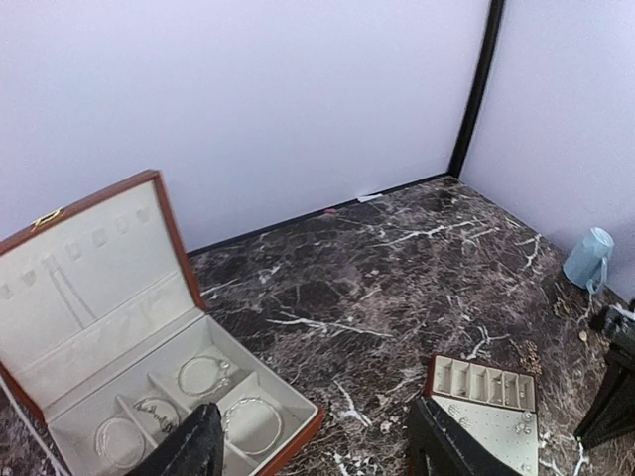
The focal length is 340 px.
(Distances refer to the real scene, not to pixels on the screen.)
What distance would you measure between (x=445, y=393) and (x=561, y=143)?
2.156 ft

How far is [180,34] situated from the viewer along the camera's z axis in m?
0.361

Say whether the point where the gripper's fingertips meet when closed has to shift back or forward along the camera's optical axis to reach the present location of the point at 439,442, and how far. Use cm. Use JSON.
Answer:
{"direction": "back", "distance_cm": 2.6}

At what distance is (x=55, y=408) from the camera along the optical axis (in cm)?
24.7

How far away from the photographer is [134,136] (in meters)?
0.404

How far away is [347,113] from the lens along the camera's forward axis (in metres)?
0.596

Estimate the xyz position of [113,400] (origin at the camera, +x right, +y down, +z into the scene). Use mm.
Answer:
(-210, 173, 296)

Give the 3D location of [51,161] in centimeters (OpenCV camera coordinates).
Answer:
(-33.6, -10.2, 34.6)

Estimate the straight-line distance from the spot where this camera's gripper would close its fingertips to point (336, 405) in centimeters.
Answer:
29.9

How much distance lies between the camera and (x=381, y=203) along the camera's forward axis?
2.318 feet

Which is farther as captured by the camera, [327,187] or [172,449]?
[327,187]

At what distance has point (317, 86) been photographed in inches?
20.74

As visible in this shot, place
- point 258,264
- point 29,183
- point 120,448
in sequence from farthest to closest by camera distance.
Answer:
point 258,264, point 29,183, point 120,448

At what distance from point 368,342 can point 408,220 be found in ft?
1.036

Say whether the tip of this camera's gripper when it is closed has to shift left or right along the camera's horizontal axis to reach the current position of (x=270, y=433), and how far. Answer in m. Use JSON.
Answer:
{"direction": "left", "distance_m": 0.043}

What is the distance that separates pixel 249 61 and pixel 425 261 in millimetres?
431

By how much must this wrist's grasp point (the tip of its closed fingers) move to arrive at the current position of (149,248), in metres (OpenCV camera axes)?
(-0.163, -0.045, 0.225)

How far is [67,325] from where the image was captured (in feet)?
0.859

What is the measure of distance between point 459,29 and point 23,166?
2.837 feet

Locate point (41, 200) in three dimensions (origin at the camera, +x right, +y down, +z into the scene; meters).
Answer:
(-0.365, -0.053, 0.361)

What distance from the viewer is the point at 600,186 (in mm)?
568

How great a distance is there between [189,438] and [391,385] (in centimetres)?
36.1

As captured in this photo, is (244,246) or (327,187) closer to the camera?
(244,246)

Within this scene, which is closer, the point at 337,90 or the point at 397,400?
the point at 397,400

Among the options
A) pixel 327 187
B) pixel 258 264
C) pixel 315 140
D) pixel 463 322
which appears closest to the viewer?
pixel 463 322

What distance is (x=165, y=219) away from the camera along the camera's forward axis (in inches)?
12.68

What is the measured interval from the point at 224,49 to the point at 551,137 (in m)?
0.735
